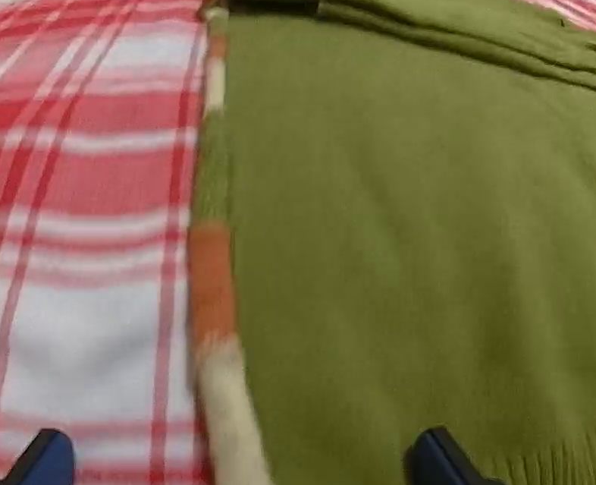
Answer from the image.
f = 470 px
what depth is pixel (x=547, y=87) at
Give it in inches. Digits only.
10.6
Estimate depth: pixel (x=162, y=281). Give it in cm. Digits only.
12.7
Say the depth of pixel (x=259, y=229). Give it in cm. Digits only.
13.7
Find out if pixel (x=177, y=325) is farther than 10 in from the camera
No.
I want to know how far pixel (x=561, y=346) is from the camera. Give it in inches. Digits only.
5.1
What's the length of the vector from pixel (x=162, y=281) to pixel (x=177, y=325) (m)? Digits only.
0.014
